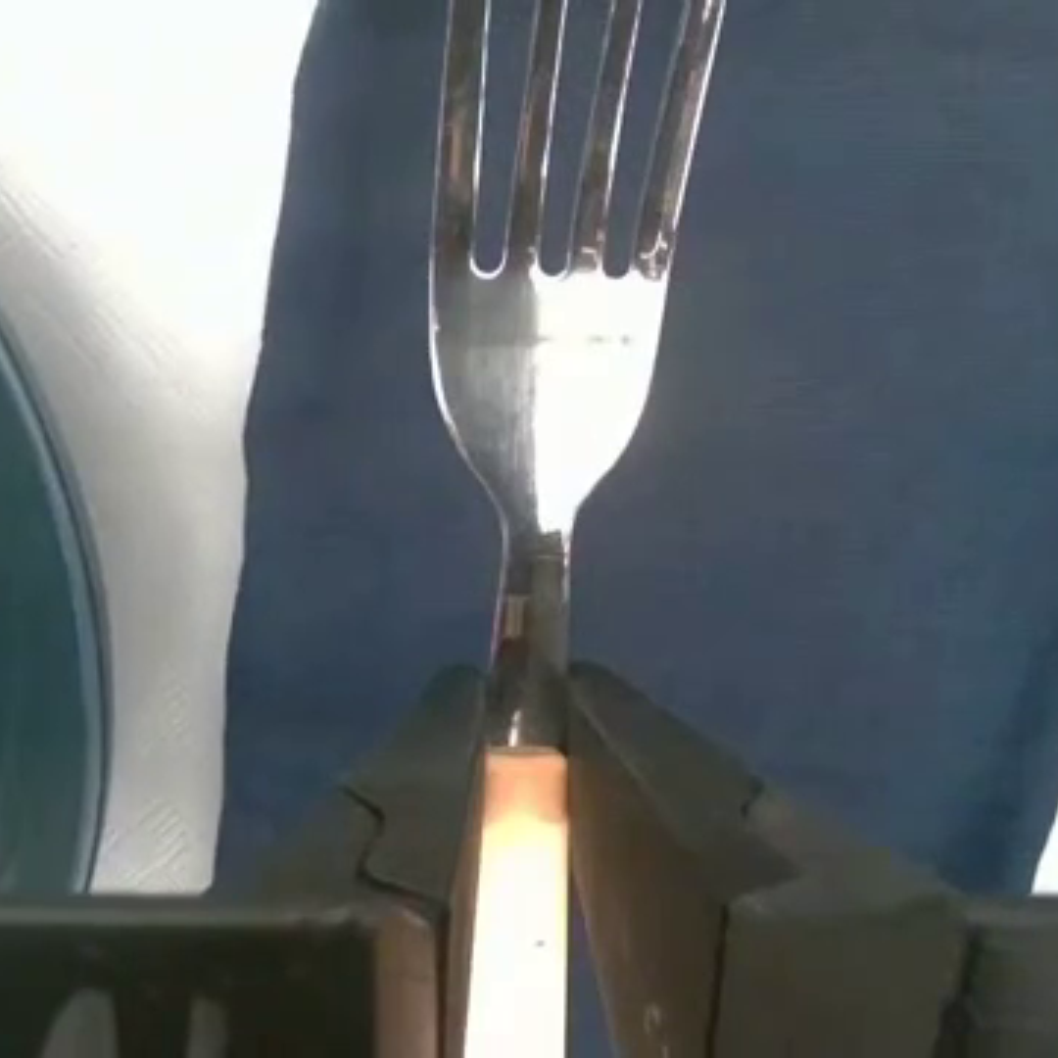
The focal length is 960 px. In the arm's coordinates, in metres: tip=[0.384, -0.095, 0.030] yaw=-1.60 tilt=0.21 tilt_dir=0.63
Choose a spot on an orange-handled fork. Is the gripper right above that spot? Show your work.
Orange-handled fork: at (565, 265)
Where the gripper would land: (525, 613)
Offset right in the image ≈ 0.004 m
Offset up in the image ≈ 0.047 m
Image right, in the arm's axes = (cos(yaw), sin(yaw)) = (cos(-1.60), sin(-1.60)) = (-0.029, -1.000)
Image up, in the arm's axes = (-sin(yaw), cos(yaw)) = (1.000, -0.029)
Move = offset right × image right + offset up × image up = 0.004 × (-0.029, -1.000) + 0.047 × (1.000, -0.029) = (0.047, -0.005) m
Goal = tip + move = (0.384, -0.095) + (0.047, -0.005) = (0.431, -0.100) m
Distance to move = √(0.047² + (-0.005)²) = 0.047 m
Lined up (within 0.02 m)? 0.047 ≥ 0.02, so no
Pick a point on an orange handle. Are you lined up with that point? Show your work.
Orange handle: at (515, 809)
Where the gripper would land: (525, 613)
Offset right in the image ≈ 0.000 m
Offset up in the image ≈ -0.005 m
Image right, in the arm's axes = (cos(yaw), sin(yaw)) = (cos(-1.60), sin(-1.60)) = (-0.029, -1.000)
Image up, in the arm's axes = (-sin(yaw), cos(yaw)) = (1.000, -0.029)
Move = offset right × image right + offset up × image up = 0.000 × (-0.029, -1.000) + (-0.005) × (1.000, -0.029) = (-0.005, 0.000) m
Goal = tip + move = (0.384, -0.095) + (-0.005, 0.000) = (0.379, -0.095) m
Distance to move = √((-0.005)² + 0.000²) = 0.005 m
Lined up (within 0.02 m)? 0.005 < 0.02, so yes
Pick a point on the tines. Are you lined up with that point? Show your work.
Tines: at (606, 136)
Where the gripper would land: (525, 613)
Offset right in the image ≈ 0.008 m
Offset up in the image ≈ 0.062 m
Image right, in the arm's axes = (cos(yaw), sin(yaw)) = (cos(-1.60), sin(-1.60)) = (-0.029, -1.000)
Image up, in the arm's axes = (-sin(yaw), cos(yaw)) = (1.000, -0.029)
Move = offset right × image right + offset up × image up = 0.008 × (-0.029, -1.000) + 0.062 × (1.000, -0.029) = (0.062, -0.010) m
Goal = tip + move = (0.384, -0.095) + (0.062, -0.010) = (0.446, -0.105) m
Distance to move = √(0.062² + (-0.010)²) = 0.063 m
Lined up (within 0.02 m)? 0.063 ≥ 0.02, so no
